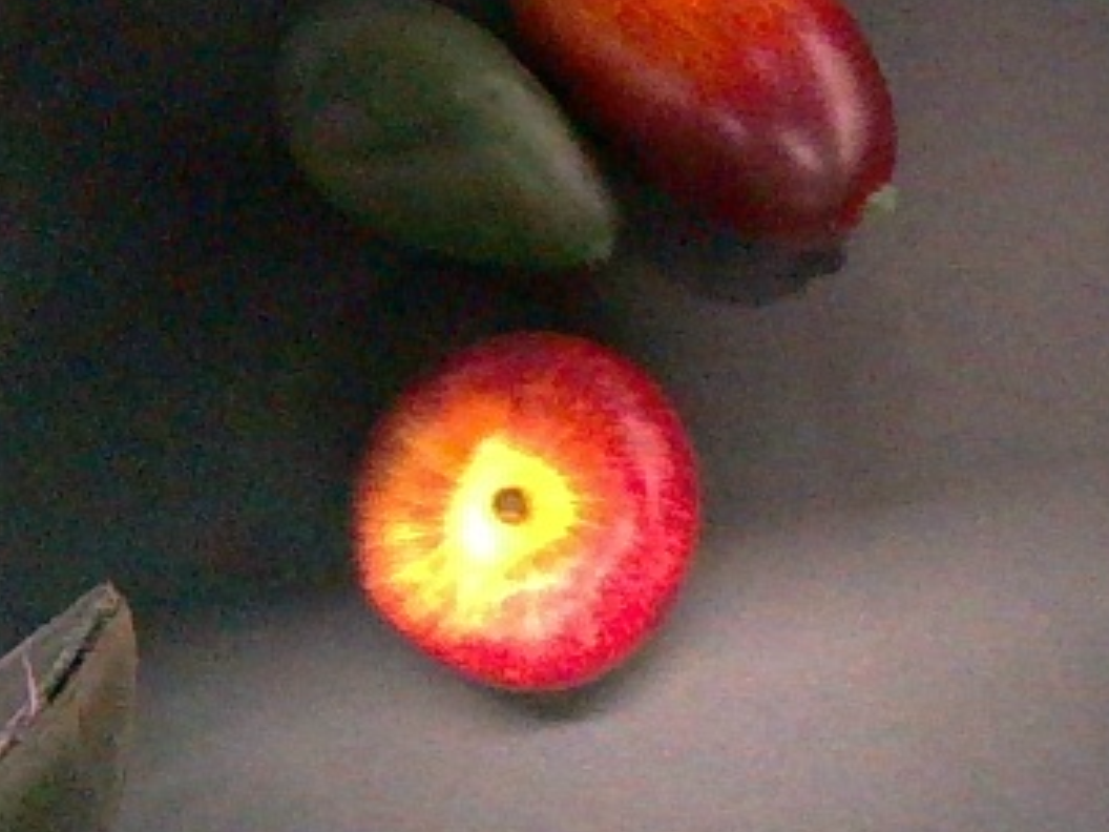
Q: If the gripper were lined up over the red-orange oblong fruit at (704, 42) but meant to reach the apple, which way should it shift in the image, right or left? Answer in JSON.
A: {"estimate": "left"}
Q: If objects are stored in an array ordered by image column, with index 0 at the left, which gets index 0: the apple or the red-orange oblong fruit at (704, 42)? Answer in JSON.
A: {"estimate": "the apple"}
